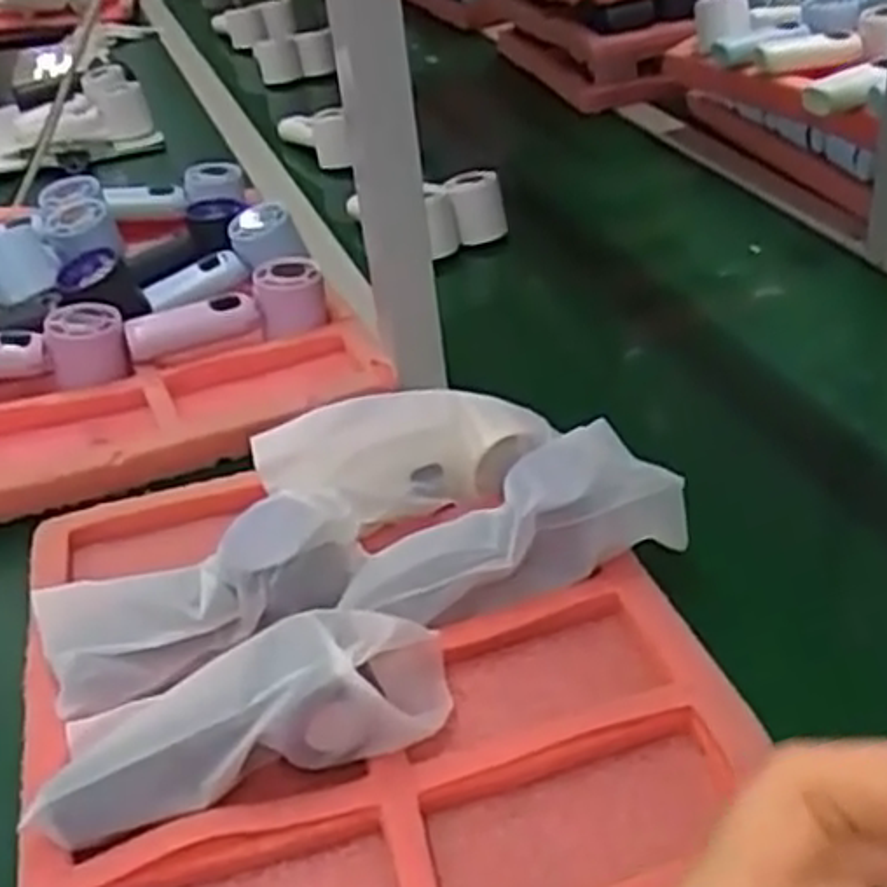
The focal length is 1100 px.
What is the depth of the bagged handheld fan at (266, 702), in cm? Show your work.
Endpoints: (25, 811), (446, 678)
True span ≈ 21.4 cm
Apparent span = √((446 - 25)² + (811 - 678)²) = 442 px
Depth = focal length × true span / apparent span = 1100 × 21.4 / 442 = 53.3 cm
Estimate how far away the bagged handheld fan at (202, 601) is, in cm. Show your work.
Endpoints: (43, 655), (358, 526)
True span ≈ 18.4 cm
Apparent span = √((358 - 43)² + (655 - 526)²) = 340 px
Depth = focal length × true span / apparent span = 1100 × 18.4 / 340 = 59.5 cm
